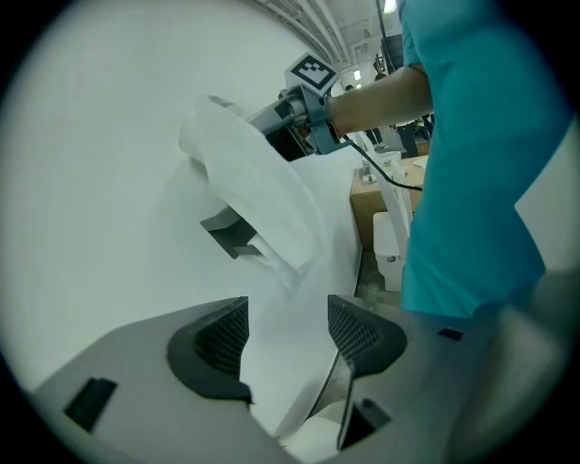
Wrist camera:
Input: Pick the nearer of the point at (184, 227) and the point at (367, 218). Tell me briefly.
Output: Should be the point at (184, 227).
Input: Distance of the point at (373, 290) from camera < 20 inches? Answer yes or no.
Output: No.
Input: Tell me the distance from the camera to the point at (322, 135). Tell me briefly.
Output: Somewhere near 7.3 inches.
Input: Depth-wise, the point at (375, 198) or the point at (299, 103): which comes first? Tell me briefly.
Output: Looks like the point at (299, 103).
Input: how far away is the point at (390, 203) from the camera in this shot
Tell me briefly.
Output: Around 19.3 inches.
Input: Taking depth into account, what's the distance between the point at (367, 218) and the point at (375, 198)? Tell me briefly.
Output: Roughly 7.6 inches in a straight line.
